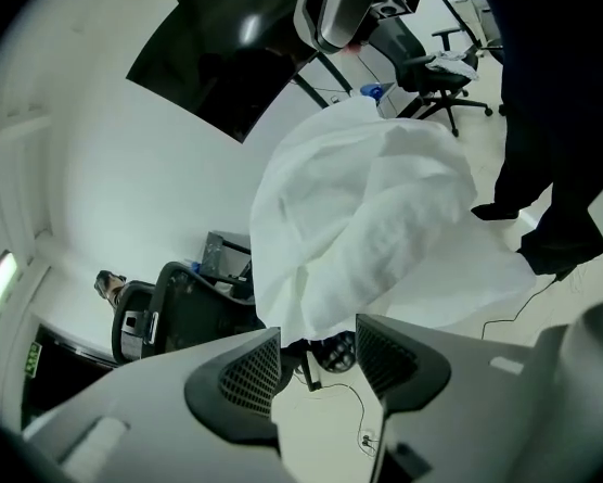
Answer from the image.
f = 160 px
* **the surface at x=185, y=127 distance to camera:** 34.8 in
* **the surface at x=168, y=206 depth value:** 46.9 in
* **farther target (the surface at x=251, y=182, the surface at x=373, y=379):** The surface at x=251, y=182
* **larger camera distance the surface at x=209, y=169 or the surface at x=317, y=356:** The surface at x=209, y=169
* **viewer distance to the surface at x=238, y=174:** 47.7 in
